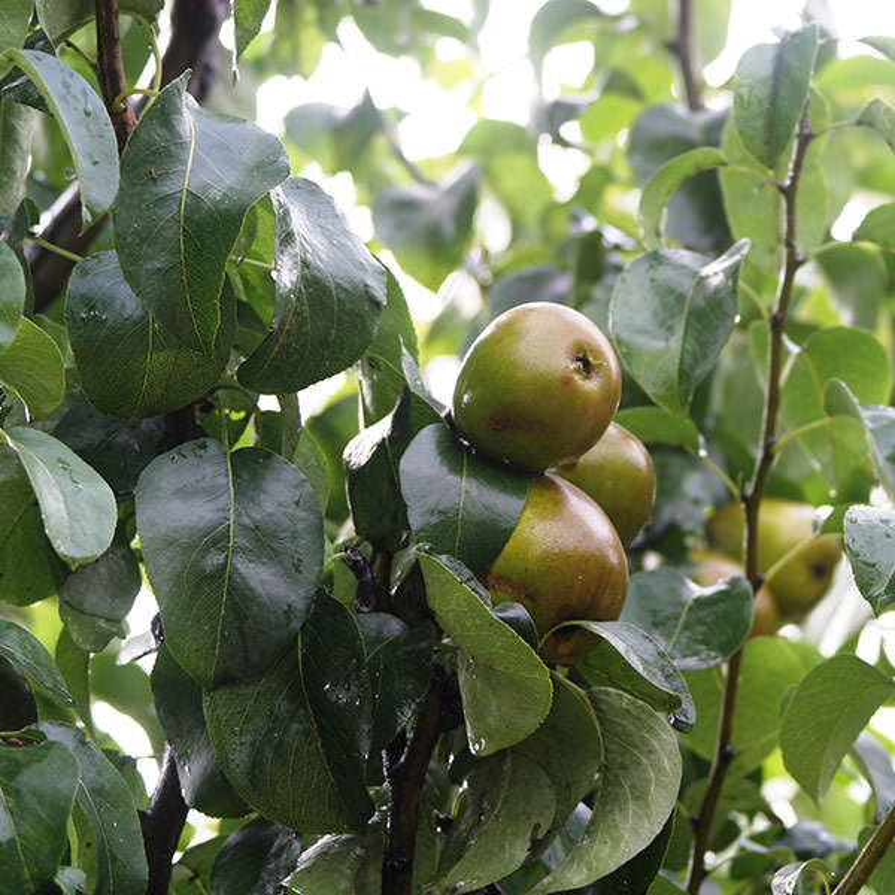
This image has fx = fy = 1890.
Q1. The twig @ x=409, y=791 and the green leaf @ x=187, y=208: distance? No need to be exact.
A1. approximately 22 cm

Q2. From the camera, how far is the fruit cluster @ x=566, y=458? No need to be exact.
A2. approximately 70 cm

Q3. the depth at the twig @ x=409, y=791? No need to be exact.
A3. approximately 67 cm

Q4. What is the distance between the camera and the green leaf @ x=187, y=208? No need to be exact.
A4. approximately 61 cm

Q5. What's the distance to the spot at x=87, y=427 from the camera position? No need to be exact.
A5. approximately 72 cm

